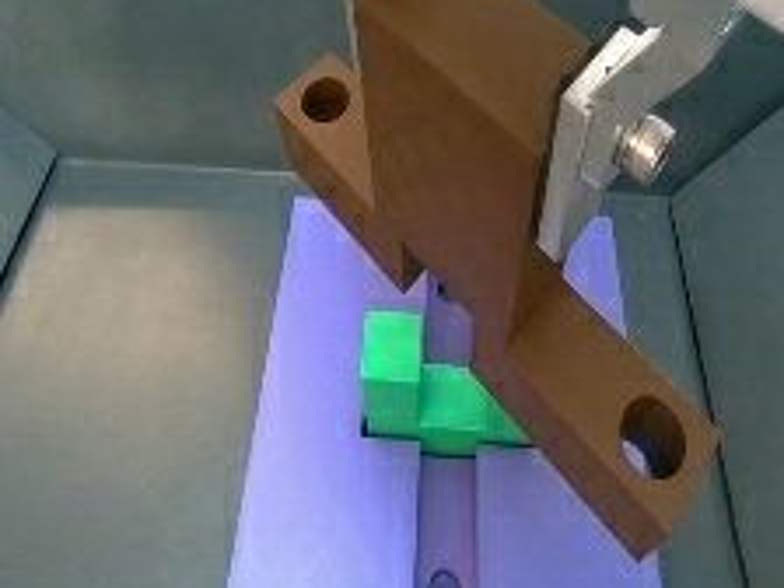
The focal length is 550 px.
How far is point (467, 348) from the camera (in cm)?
37.0
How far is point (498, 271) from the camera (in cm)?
15.0
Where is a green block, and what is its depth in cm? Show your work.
Pixel: (393, 341)
Edge pixels: (362, 374), (418, 374)
Size in pixels = 418 - 362 = 56 px
Actual size ≈ 2.8 cm
Depth = focal length · actual size / size in pixels = 550 · 2.8 / 56 = 27.5 cm
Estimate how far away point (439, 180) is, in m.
0.151
